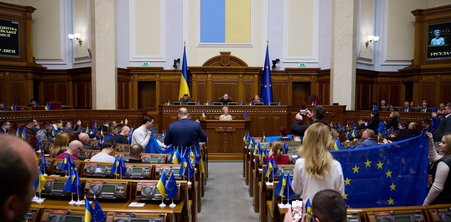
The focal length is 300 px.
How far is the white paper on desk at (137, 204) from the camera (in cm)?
326.3
